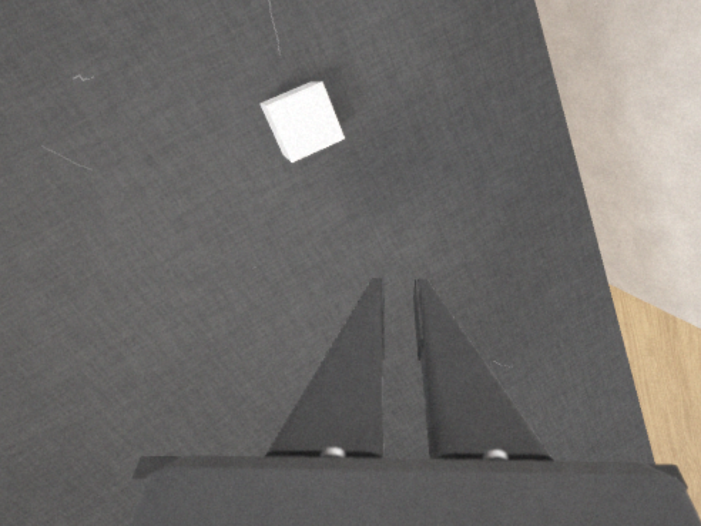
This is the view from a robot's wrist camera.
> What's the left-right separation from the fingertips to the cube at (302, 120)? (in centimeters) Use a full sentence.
The horizontal offset in the image from the tool tip to the cube at (302, 120) is 4.4 cm to the left.
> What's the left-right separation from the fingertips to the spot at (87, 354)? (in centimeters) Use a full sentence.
The horizontal offset in the image from the tool tip to the spot at (87, 354) is 16.6 cm to the left.
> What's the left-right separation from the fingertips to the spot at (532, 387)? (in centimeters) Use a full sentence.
The horizontal offset in the image from the tool tip to the spot at (532, 387) is 11.9 cm to the right.
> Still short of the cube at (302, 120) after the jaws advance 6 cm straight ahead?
Yes.
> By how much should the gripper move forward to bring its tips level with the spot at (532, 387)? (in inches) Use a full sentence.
Looking down the gripper's axis, the fingertips are behind the spot at (532, 387) by 4.2 in.
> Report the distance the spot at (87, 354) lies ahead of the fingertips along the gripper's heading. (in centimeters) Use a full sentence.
Looking down the gripper's axis, the fingertips are behind the spot at (87, 354) by 4.6 cm.
